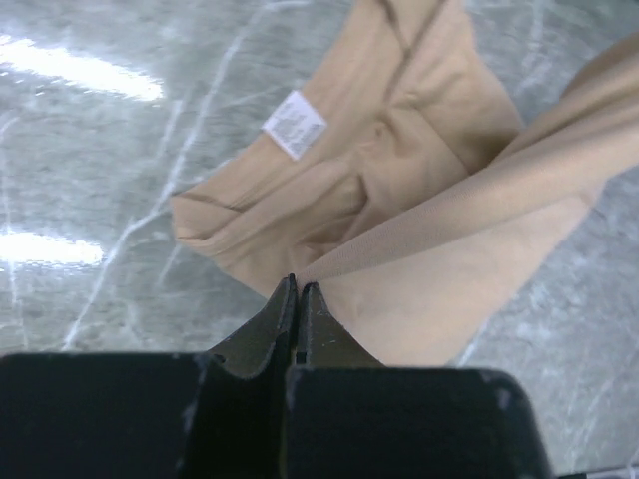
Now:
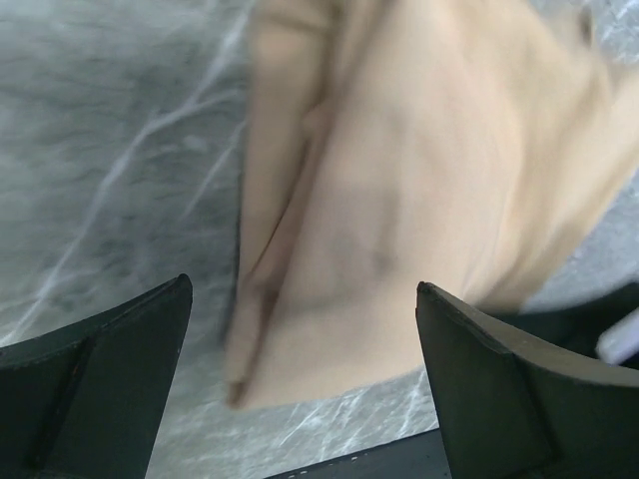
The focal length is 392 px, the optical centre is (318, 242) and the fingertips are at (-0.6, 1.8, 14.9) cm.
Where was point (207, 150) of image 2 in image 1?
[168, 239]
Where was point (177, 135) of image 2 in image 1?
[147, 231]
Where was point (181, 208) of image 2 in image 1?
[155, 278]
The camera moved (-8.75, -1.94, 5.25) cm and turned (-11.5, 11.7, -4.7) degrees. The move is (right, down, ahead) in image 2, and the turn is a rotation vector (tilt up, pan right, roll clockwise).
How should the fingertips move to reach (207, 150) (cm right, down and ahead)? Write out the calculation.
Same point in image 1: (168, 239)
Lens distortion: small
Without the rotation = (168, 239) rotated by (11.5, -11.7, 4.7) degrees = (65, 136)
Parallax in x = 65 − 207 = -142 px
Pixels from centre = 65 − 318 = -253 px
Depth = (focal length × move right − pixels from centre × move ahead) / parallax = (392 × (-8.75) − (-253) × 5.25) / (-142) = (-3430 − (-1328.25)) / (-142) = -2101.75 / (-142) = 14.8 cm
Right of the camera = (x − centre x) × depth / focal length = (207 − 318) × 14.8 / 392 = -4.2 cm
Down from the camera = (y − centre y) × depth / focal length = (150 − 242) × 14.8 / 392 = -3.5 cm
Offset = (right, down, depth) − fingertips = (-4.2, -3.5, 14.8) − (-0.6, 1.8, 14.9) = (-3.6, -5.3, -0.1) cm
Would closing now pinch that exact spot? no
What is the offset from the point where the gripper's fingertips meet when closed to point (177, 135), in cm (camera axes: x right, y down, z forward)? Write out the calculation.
Same point in image 1: (147, 231)
Lens distortion: small
Without the rotation = (147, 231) rotated by (11.5, -11.7, 4.7) degrees = (38, 124)
Parallax in x = 38 − 177 = -139 px
Pixels from centre = 38 − 318 = -280 px
Depth = (focal length × move right − pixels from centre × move ahead) / parallax = (392 × (-8.75) − (-280) × 5.25) / (-139) = (-3430 − (-1470)) / (-139) = -1960 / (-139) = 14.1 cm
Right of the camera = (x − centre x) × depth / focal length = (177 − 318) × 14.1 / 392 = -5.1 cm
Down from the camera = (y − centre y) × depth / focal length = (135 − 242) × 14.1 / 392 = -3.8 cm
Offset = (right, down, depth) − fingertips = (-5.1, -3.8, 14.1) − (-0.6, 1.8, 14.9) = (-4.5, -5.6, -0.8) cm
Would closing now pinch that exact spot? no
